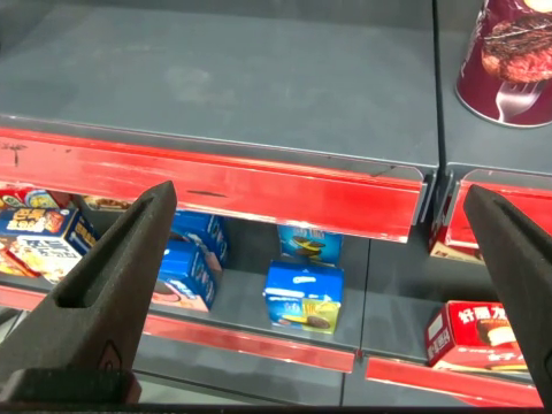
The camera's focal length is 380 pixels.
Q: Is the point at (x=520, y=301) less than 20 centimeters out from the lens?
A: yes
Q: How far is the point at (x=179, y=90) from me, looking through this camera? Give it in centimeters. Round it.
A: ~26 centimeters
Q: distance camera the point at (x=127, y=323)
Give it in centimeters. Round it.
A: ~9 centimeters
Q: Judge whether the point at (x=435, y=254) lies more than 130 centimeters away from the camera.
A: no
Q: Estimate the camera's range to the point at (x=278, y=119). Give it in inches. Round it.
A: ~9 inches
